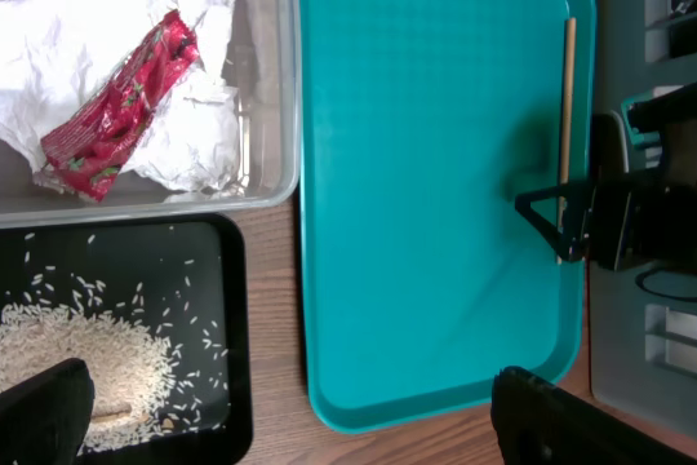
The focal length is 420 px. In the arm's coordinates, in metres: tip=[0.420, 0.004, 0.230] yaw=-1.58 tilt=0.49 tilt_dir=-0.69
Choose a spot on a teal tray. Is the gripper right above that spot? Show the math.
Teal tray: at (443, 299)
Where the gripper would land: (195, 253)
Error right in the picture ≈ 0.228 m
Error up in the picture ≈ -0.050 m
Picture right, in the arm's axes = (cos(yaw), sin(yaw)) = (cos(-1.58), sin(-1.58)) = (-0.009, -1.000)
Picture up, in the arm's axes = (-sin(yaw), cos(yaw)) = (1.000, -0.009)
Move = error right * picture right + error up * picture up = 0.228 * (-0.009, -1.000) + (-0.050) * (1.000, -0.009) = (-0.052, -0.228) m
New position = tip + move = (0.420, 0.004) + (-0.052, -0.228) = (0.368, -0.224) m
Length of the move = sqrt((-0.052)^2 + (-0.228)^2) = 0.234 m
Lined up (within 0.02 m)? 0.234 >= 0.02, so no
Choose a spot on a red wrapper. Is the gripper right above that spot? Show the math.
Red wrapper: at (88, 147)
Where the gripper would land: (195, 253)
Error right in the picture ≈ -0.064 m
Error up in the picture ≈ 0.070 m
Picture right, in the arm's axes = (cos(yaw), sin(yaw)) = (cos(-1.58), sin(-1.58)) = (-0.009, -1.000)
Picture up, in the arm's axes = (-sin(yaw), cos(yaw)) = (1.000, -0.009)
Move = error right * picture right + error up * picture up = -0.064 * (-0.009, -1.000) + 0.070 * (1.000, -0.009) = (0.071, 0.063) m
New position = tip + move = (0.420, 0.004) + (0.071, 0.063) = (0.491, 0.067) m
Length of the move = sqrt(0.071^2 + 0.063^2) = 0.095 m
Lined up (within 0.02 m)? 0.095 >= 0.02, so no
